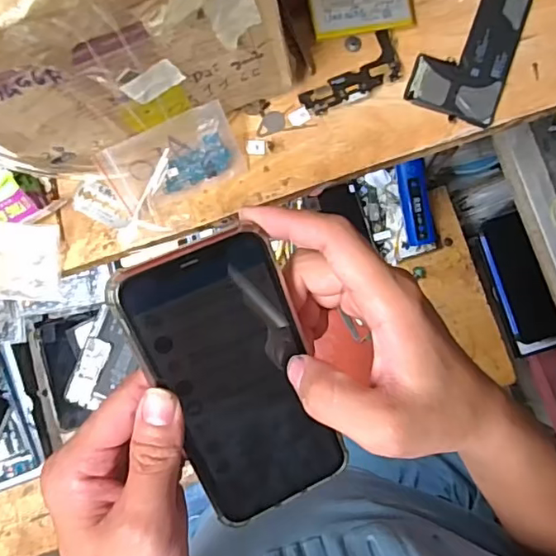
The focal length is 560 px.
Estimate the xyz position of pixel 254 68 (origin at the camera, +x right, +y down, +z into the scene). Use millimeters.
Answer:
(-11, -116, 317)

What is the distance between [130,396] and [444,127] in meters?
0.252

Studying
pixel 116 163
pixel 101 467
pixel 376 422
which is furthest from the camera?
pixel 116 163

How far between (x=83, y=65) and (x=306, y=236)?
13.0cm

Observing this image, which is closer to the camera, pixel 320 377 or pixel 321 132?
pixel 320 377

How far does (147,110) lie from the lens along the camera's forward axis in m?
0.326

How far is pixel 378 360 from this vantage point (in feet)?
0.847

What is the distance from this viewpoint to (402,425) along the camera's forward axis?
0.779 feet

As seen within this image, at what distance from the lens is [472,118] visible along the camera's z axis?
0.352 m

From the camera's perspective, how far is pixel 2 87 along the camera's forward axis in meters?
0.268

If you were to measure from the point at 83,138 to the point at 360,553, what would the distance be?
289 millimetres

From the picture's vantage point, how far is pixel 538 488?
29.0cm

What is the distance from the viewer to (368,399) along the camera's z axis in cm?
24.1

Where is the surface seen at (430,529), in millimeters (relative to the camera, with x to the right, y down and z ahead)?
(97, 159, 336)

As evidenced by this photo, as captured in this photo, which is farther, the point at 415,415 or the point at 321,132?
the point at 321,132

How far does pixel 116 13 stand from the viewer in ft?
0.788

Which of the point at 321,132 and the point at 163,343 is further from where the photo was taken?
the point at 321,132

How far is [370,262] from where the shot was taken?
9.86 inches

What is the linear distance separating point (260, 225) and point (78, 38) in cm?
10.8

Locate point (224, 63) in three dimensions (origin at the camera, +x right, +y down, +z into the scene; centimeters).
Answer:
(-2.7, -11.5, 30.7)

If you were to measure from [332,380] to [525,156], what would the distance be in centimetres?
38.3

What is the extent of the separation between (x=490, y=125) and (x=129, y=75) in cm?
22.2

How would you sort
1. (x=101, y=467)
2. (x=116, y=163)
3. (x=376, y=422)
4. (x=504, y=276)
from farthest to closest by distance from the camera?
(x=504, y=276) → (x=116, y=163) → (x=101, y=467) → (x=376, y=422)
